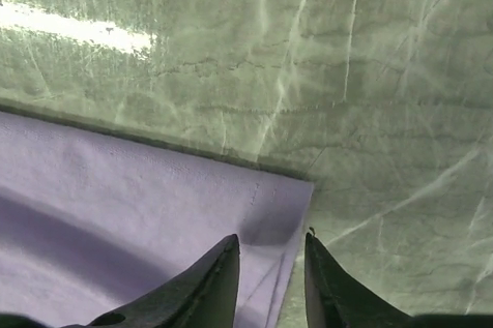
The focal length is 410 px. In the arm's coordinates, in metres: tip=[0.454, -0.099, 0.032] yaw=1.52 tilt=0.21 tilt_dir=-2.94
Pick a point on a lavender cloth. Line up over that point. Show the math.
Lavender cloth: at (70, 221)
Where the gripper would land: (273, 219)
Offset right in the picture ≈ -0.083 m
Offset up in the picture ≈ -0.004 m
Picture right, in the arm's axes = (cos(yaw), sin(yaw)) = (cos(1.52), sin(1.52)) = (0.051, 0.999)
Picture up, in the arm's axes = (-sin(yaw), cos(yaw)) = (-0.999, 0.051)
Move = offset right · picture right + offset up · picture up = -0.083 · (0.051, 0.999) + (-0.004) · (-0.999, 0.051) = (0.000, -0.083) m
Target = tip + move = (0.454, -0.099) + (0.000, -0.083) = (0.454, -0.182) m
Distance to move = √(0.000² + (-0.083)²) = 0.083 m
Lined up to begin with (within 0.02 m)? 0.083 ≥ 0.02, so no
